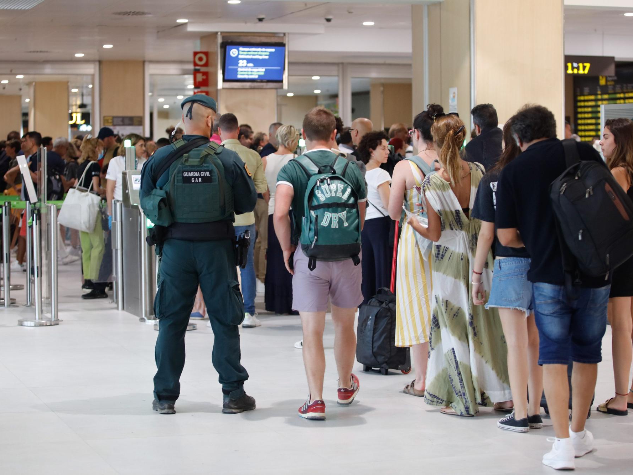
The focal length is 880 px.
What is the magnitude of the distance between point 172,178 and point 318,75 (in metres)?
15.1

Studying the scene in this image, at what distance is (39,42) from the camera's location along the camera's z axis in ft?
50.8

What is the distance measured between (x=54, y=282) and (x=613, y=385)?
4451 millimetres

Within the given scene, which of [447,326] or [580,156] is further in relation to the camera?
[447,326]

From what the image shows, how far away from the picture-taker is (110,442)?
3.95 meters

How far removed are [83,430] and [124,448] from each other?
0.41m

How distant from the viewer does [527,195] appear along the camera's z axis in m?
3.49

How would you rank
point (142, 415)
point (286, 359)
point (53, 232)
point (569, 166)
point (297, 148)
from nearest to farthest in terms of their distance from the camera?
point (569, 166) → point (142, 415) → point (286, 359) → point (53, 232) → point (297, 148)

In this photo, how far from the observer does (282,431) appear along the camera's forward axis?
4.14 metres

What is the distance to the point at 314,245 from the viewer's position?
4.23 m

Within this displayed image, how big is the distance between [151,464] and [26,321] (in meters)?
4.06

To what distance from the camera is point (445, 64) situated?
28.0ft

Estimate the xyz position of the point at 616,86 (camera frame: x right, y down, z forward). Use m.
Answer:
(6.87, -3.45, 20.03)

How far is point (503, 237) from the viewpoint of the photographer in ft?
11.9

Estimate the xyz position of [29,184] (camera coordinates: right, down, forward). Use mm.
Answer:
(-2328, -428, 7102)

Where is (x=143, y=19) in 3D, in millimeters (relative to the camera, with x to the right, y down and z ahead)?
(-2587, -3252, 13074)

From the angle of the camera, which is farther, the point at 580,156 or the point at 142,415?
the point at 142,415

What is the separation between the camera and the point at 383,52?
54.3 ft

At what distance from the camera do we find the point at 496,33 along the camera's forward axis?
8245 mm

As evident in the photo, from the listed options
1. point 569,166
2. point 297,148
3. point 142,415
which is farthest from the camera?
point 297,148

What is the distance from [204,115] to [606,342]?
12.0ft

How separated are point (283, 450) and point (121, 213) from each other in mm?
4644
